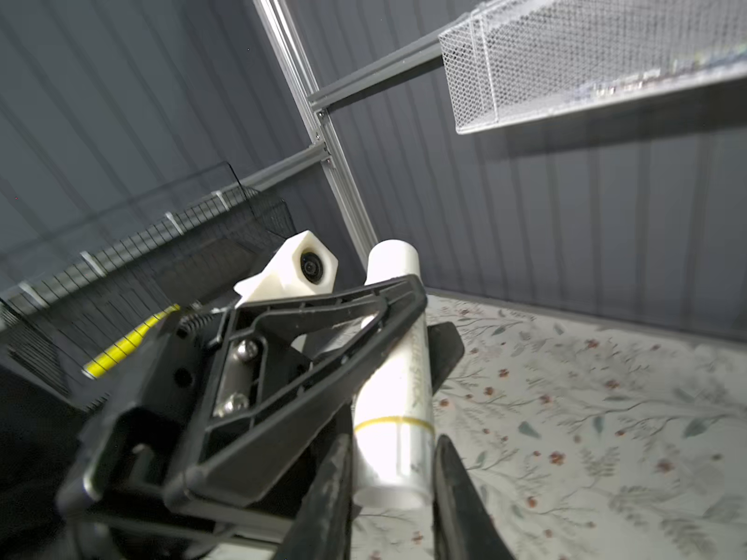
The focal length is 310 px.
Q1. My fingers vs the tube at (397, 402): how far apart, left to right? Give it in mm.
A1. Right by 2 millimetres

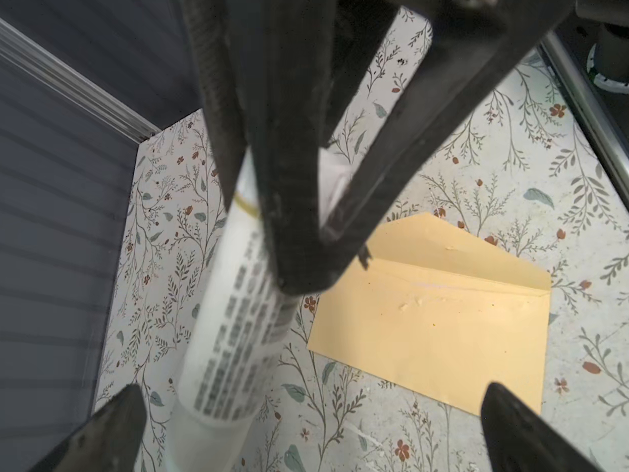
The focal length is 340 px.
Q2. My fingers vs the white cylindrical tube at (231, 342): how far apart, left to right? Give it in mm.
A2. Left by 19 millimetres

